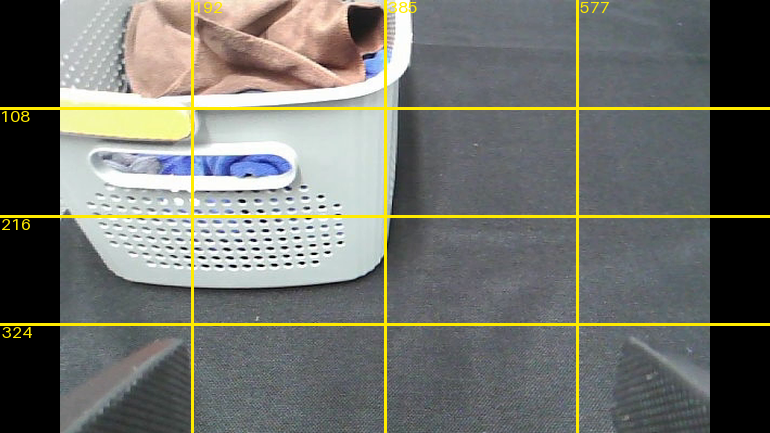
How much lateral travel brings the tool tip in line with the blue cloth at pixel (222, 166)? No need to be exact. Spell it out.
left by four inches

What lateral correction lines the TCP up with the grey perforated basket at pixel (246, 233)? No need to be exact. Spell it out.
left by four inches

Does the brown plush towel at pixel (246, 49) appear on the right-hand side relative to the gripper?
no

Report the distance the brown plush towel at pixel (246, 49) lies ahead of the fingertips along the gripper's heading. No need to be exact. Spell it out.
fourteen inches

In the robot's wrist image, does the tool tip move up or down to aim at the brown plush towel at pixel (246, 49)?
up

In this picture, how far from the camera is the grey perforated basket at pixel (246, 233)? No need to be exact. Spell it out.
fifteen inches

